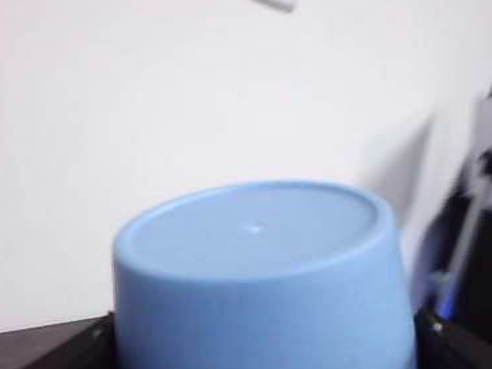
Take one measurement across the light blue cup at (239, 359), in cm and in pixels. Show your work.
Physical span ≈ 5.7 cm
Edges: (118, 368), (415, 348)
Apparent span = sqrt((415 - 118)^2 + (368 - 348)^2) = 298 px
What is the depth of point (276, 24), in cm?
83.9
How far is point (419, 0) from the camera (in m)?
1.008
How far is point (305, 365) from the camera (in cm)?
9.9
